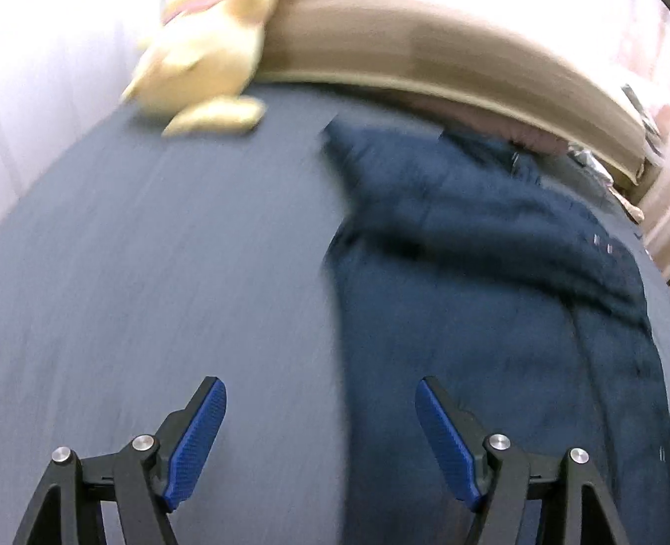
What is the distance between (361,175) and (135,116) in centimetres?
38.9

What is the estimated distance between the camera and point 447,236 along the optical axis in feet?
0.702

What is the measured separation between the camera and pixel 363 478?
0.440 feet

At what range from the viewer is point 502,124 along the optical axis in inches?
23.04

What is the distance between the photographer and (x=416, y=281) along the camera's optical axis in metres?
0.217

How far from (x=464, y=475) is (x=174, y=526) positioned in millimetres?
145

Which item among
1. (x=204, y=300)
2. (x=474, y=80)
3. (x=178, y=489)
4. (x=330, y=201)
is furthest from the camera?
(x=474, y=80)

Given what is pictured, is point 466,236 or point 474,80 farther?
point 474,80

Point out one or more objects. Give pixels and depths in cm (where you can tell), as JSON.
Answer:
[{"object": "navy puffer jacket", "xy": [494, 268], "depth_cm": 22.6}, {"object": "wooden headboard", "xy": [444, 44]}, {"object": "grey bed", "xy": [146, 282], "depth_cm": 18.7}, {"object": "yellow plush toy", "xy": [206, 59], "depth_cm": 33.2}]

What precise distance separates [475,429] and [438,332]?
4.93 inches

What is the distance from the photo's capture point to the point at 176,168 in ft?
0.896

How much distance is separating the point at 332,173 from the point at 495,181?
17.1 centimetres

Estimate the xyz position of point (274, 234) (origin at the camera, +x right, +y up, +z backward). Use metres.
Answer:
(-0.047, 0.030, -0.234)

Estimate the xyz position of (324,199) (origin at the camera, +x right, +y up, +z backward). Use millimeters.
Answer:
(-9, 66, -272)

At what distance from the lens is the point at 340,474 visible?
0.449 ft

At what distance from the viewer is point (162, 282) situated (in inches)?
7.47

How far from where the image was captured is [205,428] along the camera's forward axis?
0.274 ft

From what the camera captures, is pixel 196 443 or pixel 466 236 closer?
pixel 196 443
